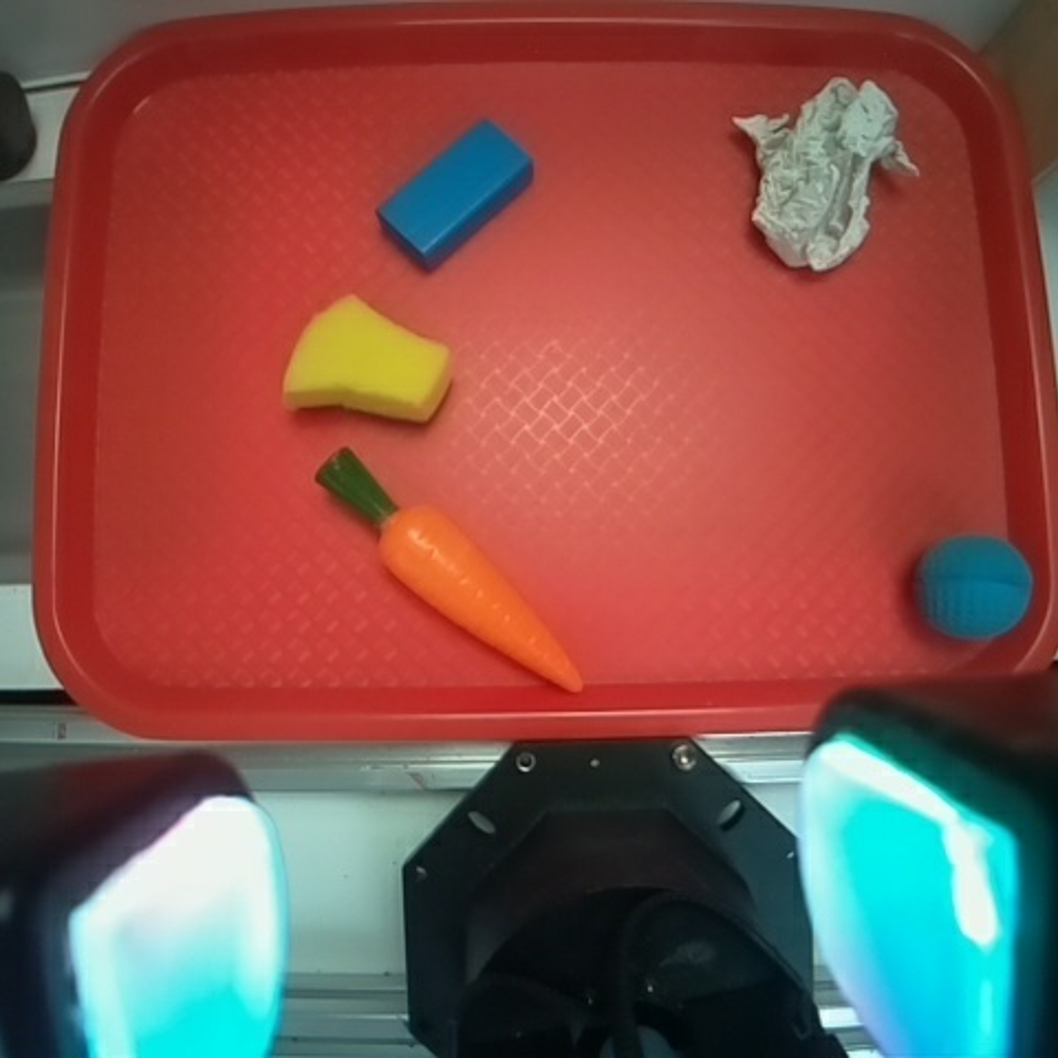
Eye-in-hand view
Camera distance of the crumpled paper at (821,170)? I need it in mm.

281 millimeters

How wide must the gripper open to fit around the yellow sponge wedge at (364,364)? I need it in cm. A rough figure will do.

4 centimeters

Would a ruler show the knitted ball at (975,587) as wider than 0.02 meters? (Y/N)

Y

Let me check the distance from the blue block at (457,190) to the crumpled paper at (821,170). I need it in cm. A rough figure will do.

15 centimeters

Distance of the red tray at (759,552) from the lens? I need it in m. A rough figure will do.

0.29 meters

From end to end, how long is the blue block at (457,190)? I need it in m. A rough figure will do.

0.06 meters

